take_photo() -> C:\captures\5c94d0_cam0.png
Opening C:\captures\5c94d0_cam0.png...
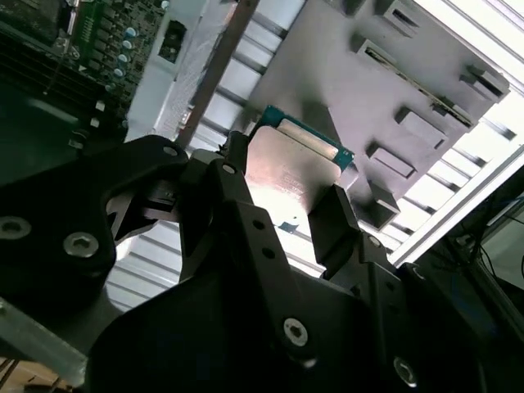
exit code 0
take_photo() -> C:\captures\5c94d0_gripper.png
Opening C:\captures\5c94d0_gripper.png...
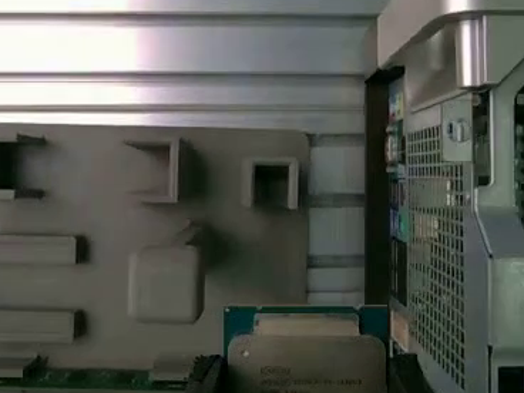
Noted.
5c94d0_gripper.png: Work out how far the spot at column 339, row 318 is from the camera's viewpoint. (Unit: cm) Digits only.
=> 17.0
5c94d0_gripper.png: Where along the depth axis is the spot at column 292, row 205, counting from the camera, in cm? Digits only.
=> 32.6
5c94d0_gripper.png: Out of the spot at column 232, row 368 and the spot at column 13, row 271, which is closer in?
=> spot at column 232, row 368
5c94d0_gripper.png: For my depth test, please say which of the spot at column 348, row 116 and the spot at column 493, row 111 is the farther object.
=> spot at column 348, row 116
